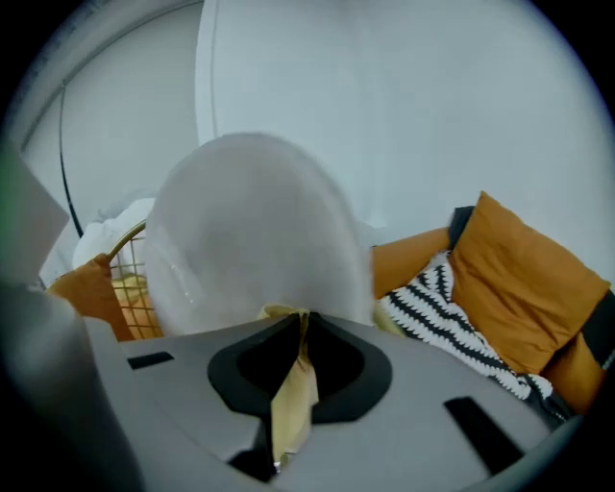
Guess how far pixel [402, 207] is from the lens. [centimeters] 76.5 cm
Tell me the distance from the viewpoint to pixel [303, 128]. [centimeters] 72.6 cm
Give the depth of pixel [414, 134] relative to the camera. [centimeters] 53.8 cm
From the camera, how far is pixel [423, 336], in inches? 10.9 in
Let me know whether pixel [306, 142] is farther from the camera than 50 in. No
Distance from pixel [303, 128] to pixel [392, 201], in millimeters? 710 mm
